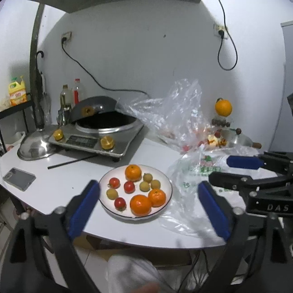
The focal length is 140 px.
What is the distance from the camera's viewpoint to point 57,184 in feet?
1.086

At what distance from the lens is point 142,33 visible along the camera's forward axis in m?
0.595

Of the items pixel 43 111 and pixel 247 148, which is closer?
pixel 247 148

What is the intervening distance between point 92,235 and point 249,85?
40.15 inches

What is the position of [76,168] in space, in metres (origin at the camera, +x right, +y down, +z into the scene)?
(-0.229, 0.073, 0.405)

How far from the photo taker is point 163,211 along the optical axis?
0.929 feet

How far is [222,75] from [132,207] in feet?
2.652

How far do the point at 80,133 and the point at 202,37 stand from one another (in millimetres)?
804

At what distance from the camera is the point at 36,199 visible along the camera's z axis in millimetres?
266

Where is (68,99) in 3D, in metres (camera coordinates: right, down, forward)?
(-0.507, -0.305, 0.756)

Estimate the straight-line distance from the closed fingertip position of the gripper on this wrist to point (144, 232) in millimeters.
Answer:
174

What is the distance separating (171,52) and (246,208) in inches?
31.30

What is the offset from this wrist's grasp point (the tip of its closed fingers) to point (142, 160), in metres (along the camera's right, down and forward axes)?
(-0.014, 0.015, 0.341)

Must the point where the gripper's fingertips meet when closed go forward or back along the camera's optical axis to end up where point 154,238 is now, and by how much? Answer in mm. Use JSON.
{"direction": "forward", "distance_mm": 93}

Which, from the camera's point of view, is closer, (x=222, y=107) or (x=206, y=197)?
(x=206, y=197)

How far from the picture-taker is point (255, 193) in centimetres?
8.3

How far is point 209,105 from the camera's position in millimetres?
733

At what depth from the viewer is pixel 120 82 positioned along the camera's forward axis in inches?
29.42

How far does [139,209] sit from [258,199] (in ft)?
0.712

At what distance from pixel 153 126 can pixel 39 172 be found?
1.575 ft

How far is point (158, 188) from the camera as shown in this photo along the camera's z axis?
0.335 meters

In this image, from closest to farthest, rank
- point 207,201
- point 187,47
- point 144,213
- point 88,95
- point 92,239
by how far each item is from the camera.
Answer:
point 207,201
point 144,213
point 92,239
point 187,47
point 88,95

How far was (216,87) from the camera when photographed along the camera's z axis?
67.9 cm

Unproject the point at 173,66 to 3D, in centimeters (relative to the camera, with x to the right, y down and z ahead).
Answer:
(15.3, -44.5, 66.8)

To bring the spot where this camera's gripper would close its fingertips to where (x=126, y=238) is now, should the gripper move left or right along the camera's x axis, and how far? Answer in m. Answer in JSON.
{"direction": "left", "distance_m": 0.040}

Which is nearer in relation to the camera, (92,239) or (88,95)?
(92,239)

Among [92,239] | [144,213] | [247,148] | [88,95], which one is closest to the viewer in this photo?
[144,213]
